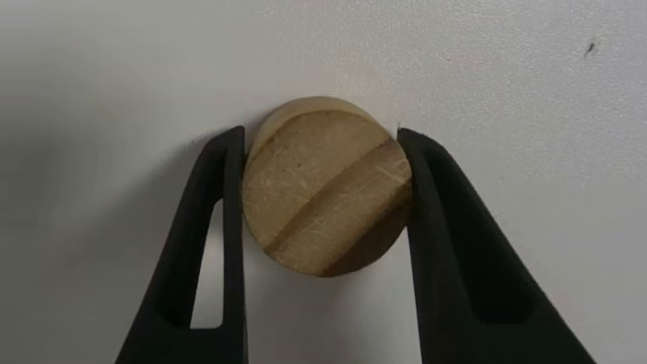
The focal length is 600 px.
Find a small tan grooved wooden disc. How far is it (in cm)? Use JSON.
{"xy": [329, 173], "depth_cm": 10.8}
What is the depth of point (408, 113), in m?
0.128
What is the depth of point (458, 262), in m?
0.101
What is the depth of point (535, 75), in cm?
12.7
